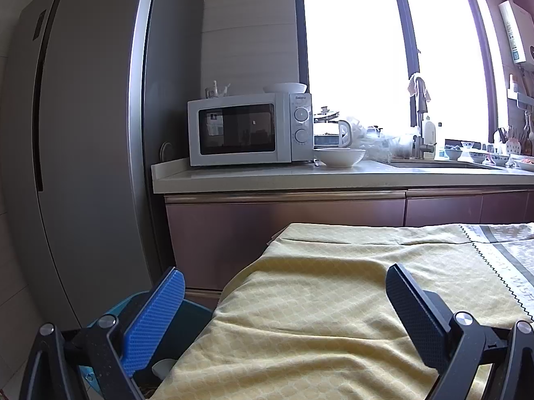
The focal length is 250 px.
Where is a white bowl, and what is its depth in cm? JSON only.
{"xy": [334, 157], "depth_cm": 80.6}
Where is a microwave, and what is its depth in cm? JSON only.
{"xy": [251, 127], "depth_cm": 83.0}
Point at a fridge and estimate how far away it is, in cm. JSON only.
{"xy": [102, 74], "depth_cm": 51.1}
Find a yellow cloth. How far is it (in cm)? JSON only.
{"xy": [305, 366], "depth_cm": 16.9}
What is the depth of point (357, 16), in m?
1.15
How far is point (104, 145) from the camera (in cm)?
55.6
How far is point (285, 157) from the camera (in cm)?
84.0
